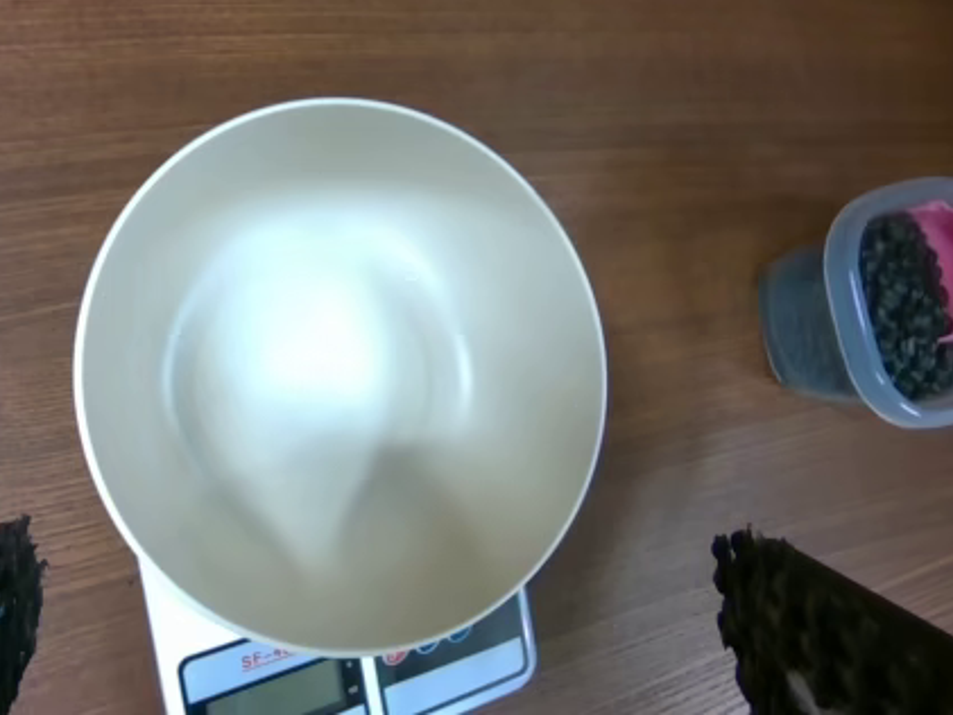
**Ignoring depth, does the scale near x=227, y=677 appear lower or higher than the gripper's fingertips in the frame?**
lower

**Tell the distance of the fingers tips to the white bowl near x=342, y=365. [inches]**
7.7 inches

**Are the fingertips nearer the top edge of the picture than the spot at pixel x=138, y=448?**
no

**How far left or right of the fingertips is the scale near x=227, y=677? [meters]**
0.062 meters left

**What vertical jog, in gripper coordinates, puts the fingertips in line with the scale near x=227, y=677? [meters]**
0.168 meters down

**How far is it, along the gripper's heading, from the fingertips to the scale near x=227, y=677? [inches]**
4.4 inches

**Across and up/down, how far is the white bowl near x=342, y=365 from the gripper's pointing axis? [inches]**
0.8 inches left / 2.9 inches down

